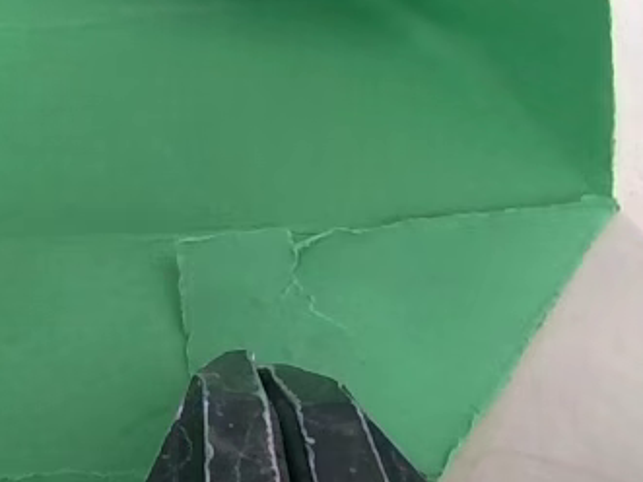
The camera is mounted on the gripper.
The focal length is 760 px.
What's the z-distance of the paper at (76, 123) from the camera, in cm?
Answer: About 13.3 centimetres.
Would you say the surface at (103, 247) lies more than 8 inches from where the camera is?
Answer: No.
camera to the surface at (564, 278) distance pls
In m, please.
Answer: About 0.128 metres.
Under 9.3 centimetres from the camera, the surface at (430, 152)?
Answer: No.
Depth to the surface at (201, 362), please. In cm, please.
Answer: About 10.5 centimetres.
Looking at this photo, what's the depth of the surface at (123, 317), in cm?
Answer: About 11.0 centimetres.
